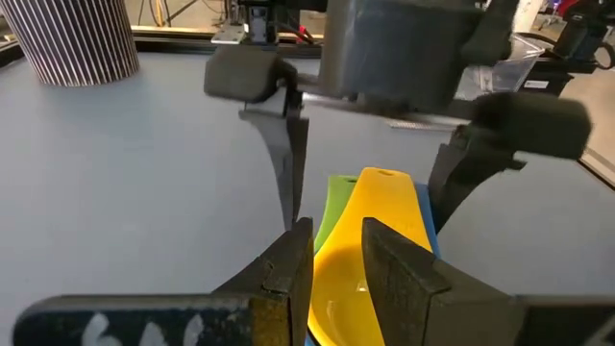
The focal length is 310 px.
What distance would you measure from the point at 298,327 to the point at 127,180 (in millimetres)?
254

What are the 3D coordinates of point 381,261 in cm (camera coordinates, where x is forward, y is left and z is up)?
(8.3, -1.9, -2.3)

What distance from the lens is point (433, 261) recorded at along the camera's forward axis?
72 mm

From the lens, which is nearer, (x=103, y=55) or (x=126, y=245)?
(x=126, y=245)

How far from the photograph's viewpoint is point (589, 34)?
56.4 cm

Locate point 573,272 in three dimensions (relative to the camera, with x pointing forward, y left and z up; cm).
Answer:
(22.0, -18.8, -6.8)

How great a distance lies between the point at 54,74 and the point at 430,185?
47.8 centimetres

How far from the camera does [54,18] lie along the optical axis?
36.0cm

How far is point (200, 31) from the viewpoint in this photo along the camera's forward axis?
59.2cm

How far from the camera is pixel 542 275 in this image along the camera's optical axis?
0.216 meters

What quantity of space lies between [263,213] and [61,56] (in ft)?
1.168

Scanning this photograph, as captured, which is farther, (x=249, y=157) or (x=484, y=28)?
(x=249, y=157)

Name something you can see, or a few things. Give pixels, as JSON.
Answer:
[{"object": "yellow cup", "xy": [331, 308]}]

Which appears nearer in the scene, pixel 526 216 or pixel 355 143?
pixel 526 216

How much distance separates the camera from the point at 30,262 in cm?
19.9

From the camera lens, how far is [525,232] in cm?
24.8

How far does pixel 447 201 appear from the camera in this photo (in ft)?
0.555

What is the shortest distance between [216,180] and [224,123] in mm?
103
